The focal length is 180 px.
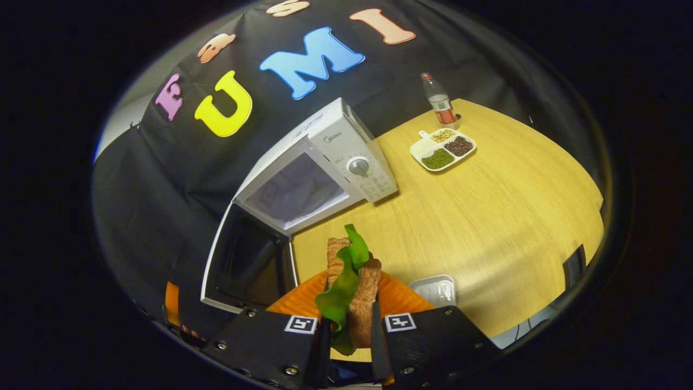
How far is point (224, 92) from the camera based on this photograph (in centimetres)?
47.0

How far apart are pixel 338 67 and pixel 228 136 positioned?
589 millimetres

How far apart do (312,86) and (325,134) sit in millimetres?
441

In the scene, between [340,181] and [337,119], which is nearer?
[337,119]

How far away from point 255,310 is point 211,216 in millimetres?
1191

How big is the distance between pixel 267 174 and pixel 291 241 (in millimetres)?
272

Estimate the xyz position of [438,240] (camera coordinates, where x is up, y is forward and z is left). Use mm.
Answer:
(-86, 274, -164)

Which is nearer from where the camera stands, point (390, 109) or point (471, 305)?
point (471, 305)

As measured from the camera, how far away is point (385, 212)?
395mm

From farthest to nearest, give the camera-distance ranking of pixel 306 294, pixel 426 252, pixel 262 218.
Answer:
pixel 262 218, pixel 426 252, pixel 306 294

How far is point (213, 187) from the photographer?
78.6 centimetres

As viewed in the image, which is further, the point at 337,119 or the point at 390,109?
the point at 390,109

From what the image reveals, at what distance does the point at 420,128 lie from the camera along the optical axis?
0.529m

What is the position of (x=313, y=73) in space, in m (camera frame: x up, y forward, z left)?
(0.546, 0.487, 0.129)

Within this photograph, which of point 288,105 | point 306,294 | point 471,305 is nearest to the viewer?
point 306,294

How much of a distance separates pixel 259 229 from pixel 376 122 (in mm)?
614

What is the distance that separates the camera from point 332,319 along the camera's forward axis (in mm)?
74

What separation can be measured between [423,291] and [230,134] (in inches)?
36.23

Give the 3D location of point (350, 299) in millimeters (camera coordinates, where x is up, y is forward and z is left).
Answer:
(-73, 94, -2)

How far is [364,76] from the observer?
1.639ft

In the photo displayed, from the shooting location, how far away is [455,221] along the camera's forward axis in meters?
0.275

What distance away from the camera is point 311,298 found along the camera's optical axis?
0.092 m

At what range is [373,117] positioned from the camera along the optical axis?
0.618m
